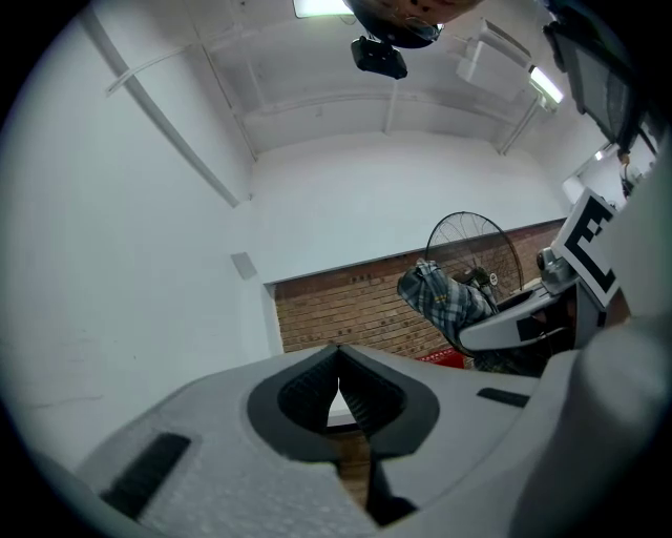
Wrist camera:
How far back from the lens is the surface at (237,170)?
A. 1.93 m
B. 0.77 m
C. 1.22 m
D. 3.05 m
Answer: C. 1.22 m
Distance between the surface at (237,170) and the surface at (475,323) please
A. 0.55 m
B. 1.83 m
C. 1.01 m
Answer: B. 1.83 m
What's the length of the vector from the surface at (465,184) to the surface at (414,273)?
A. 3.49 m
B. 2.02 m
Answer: B. 2.02 m
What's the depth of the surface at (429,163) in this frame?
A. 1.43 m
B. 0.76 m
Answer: A. 1.43 m
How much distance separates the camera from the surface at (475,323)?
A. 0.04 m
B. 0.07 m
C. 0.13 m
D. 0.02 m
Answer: C. 0.13 m
